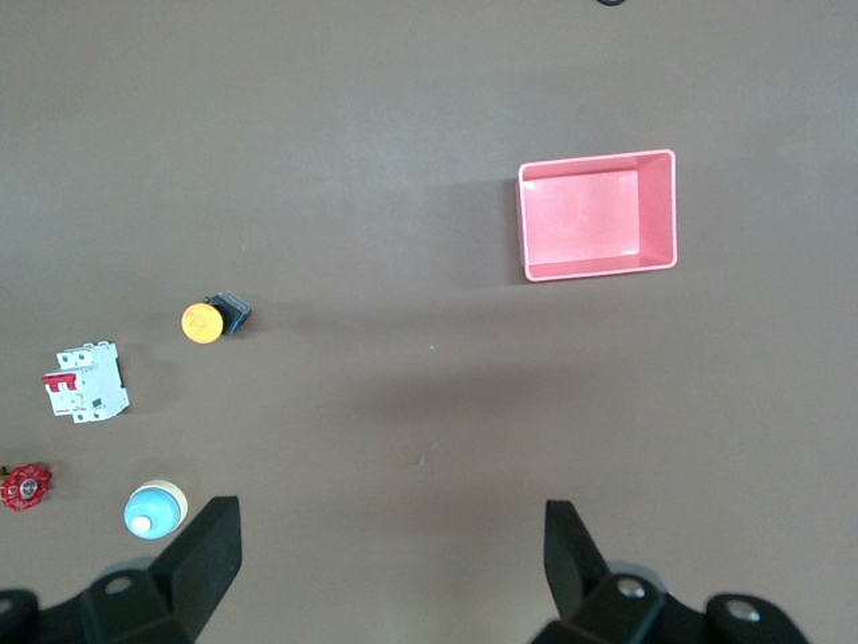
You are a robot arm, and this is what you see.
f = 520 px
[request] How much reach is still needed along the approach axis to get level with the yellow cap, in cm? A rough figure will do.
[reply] roughly 34 centimetres
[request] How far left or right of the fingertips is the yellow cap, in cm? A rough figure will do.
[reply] 21 centimetres to the left
